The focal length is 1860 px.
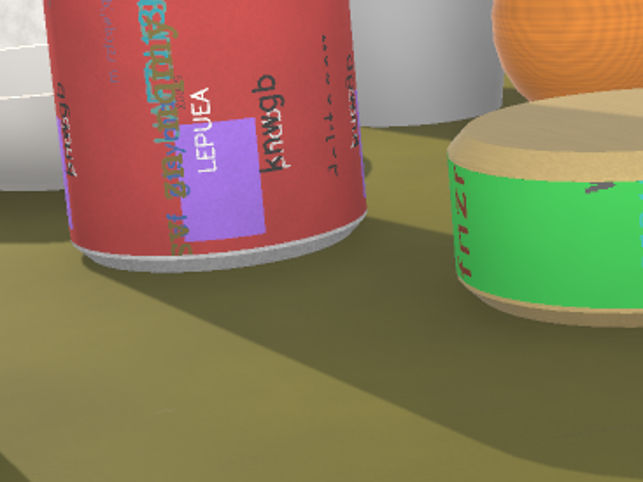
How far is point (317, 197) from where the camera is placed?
44.2cm

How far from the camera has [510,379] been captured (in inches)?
13.27

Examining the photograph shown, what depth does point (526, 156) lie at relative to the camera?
14.31 inches

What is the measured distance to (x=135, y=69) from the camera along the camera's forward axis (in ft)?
1.403

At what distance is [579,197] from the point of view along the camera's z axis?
0.355 meters

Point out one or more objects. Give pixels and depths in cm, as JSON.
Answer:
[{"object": "can", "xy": [198, 25], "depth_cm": 42.3}]

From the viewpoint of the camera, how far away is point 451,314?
1.257 feet

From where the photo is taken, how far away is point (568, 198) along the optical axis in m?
0.356
